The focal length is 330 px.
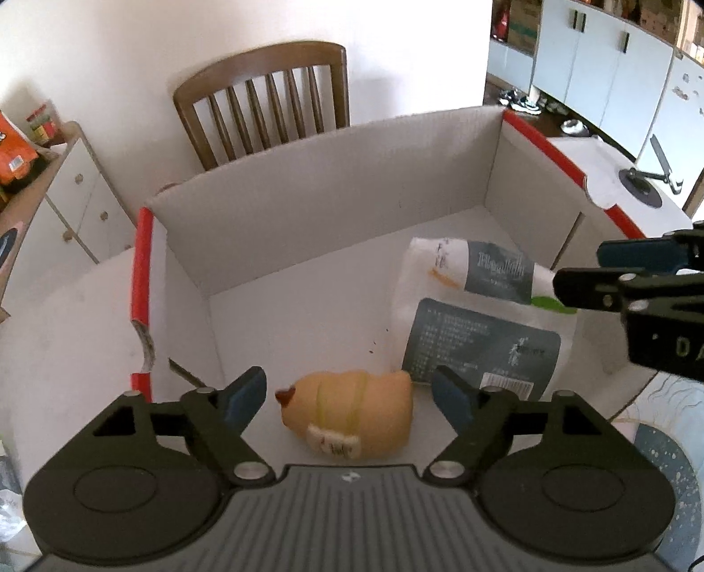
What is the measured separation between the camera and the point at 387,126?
0.20 meters

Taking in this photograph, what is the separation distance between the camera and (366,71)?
84.2cm

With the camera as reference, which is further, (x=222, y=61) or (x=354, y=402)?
(x=222, y=61)

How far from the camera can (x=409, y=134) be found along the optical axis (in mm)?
214

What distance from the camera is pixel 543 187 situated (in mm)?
214

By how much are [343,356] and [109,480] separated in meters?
0.19

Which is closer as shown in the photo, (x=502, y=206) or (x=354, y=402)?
(x=354, y=402)

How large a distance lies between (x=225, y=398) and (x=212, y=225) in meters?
0.15

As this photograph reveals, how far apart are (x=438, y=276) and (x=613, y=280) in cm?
10.1

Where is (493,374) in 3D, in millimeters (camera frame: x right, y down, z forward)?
(82, 51, 176)

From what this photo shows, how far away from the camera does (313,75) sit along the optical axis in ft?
2.50

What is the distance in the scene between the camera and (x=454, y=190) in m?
0.27

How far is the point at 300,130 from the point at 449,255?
2.767 ft

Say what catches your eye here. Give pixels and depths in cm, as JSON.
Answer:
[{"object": "tan plush toy", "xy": [353, 414], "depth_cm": 15.2}, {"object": "open cardboard box", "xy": [334, 191], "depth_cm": 23.1}]

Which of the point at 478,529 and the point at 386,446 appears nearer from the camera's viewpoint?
the point at 478,529

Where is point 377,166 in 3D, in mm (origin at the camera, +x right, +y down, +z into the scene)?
(18, -85, 227)

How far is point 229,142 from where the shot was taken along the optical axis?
82.6 cm

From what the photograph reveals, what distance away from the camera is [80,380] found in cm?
22.5
